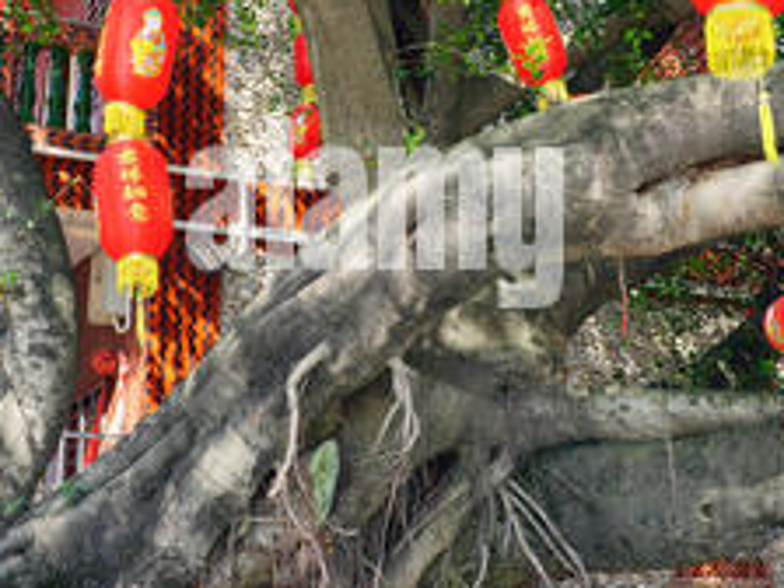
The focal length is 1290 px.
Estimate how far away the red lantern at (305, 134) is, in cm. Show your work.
Edge pixels: (304, 104), (307, 158)
Actual span ~ 31.1 cm
Span in pixels = sqrt((307 - 304)**2 + (158 - 104)**2) = 54 px
Depth = focal length * actual span / span in pixels = 1290 * 31.1 / 54 = 742.9 cm
